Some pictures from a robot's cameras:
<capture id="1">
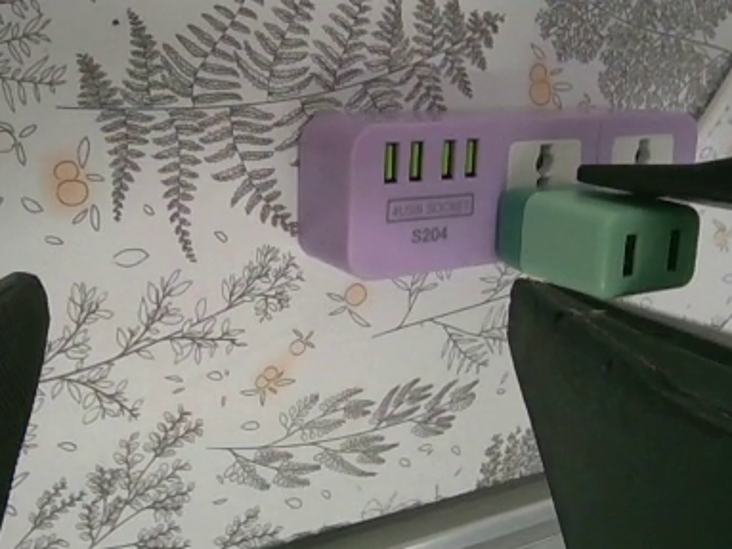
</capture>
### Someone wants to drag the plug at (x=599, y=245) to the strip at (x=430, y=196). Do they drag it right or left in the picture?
Left

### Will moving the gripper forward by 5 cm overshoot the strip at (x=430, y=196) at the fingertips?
Nope

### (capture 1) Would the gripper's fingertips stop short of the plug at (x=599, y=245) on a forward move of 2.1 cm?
Yep

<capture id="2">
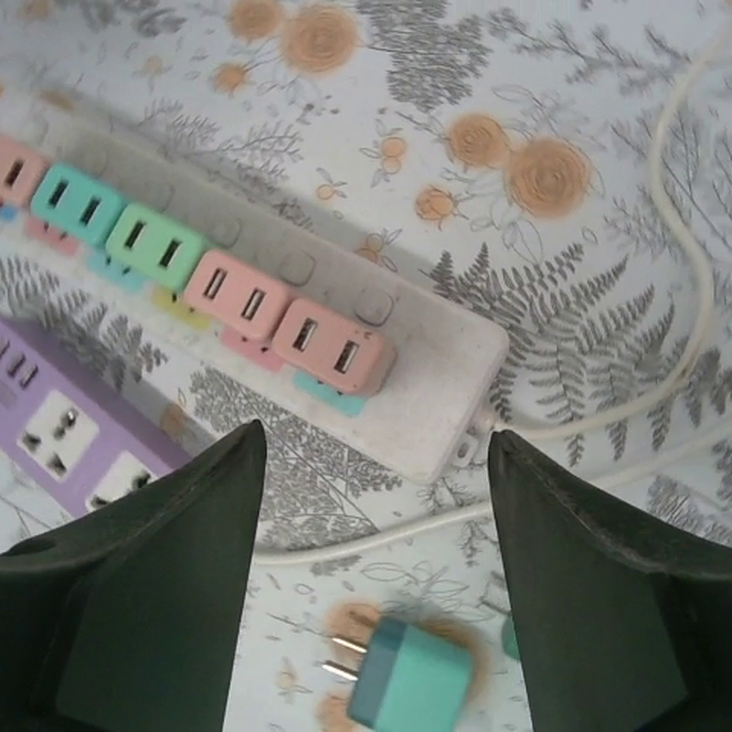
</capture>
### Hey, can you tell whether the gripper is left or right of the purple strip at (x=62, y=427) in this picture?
Right

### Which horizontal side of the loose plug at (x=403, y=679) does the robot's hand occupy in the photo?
Left

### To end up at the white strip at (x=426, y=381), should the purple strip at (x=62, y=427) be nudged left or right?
Right

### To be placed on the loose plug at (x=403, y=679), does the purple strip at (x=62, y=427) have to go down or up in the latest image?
Down

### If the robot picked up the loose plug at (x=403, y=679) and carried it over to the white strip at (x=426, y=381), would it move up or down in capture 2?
Up

